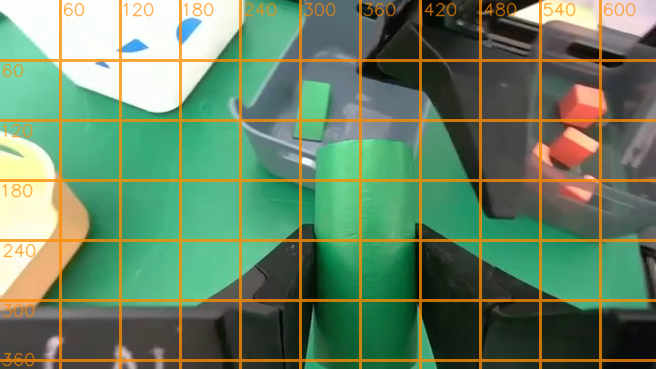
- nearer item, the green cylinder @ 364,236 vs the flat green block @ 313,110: the green cylinder
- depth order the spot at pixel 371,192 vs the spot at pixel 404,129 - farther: the spot at pixel 404,129
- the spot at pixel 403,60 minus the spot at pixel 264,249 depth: -6 inches
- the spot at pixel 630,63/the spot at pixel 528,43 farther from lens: the spot at pixel 528,43
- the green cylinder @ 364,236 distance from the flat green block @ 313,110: 10 inches
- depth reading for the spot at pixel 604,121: 15 inches
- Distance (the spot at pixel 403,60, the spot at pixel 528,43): 15 inches
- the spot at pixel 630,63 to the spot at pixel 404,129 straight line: 10 inches
